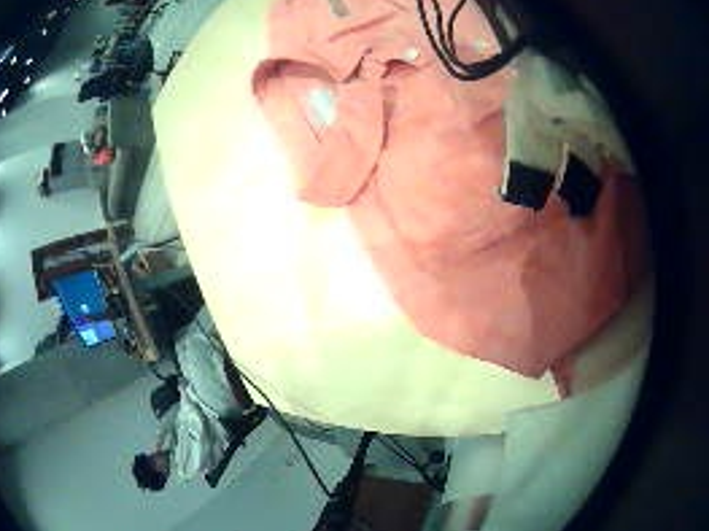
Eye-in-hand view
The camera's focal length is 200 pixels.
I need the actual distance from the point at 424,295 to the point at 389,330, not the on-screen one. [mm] Roughly 48 millimetres
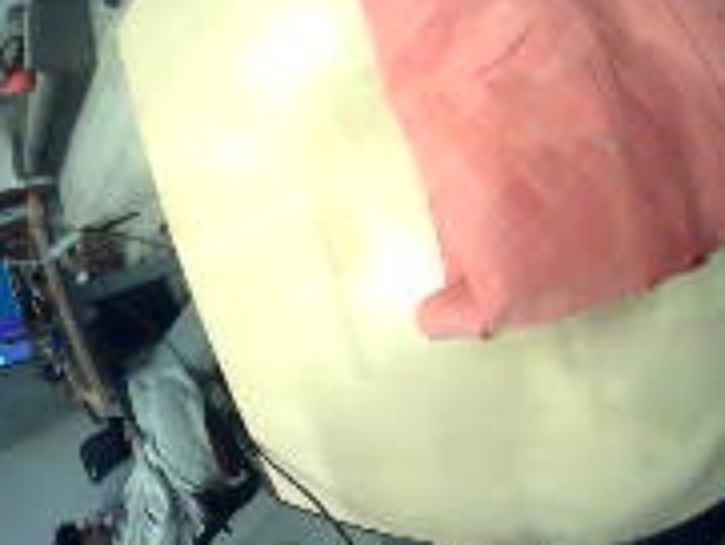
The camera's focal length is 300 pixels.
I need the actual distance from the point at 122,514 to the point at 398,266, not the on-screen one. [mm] Roughly 1504 millimetres
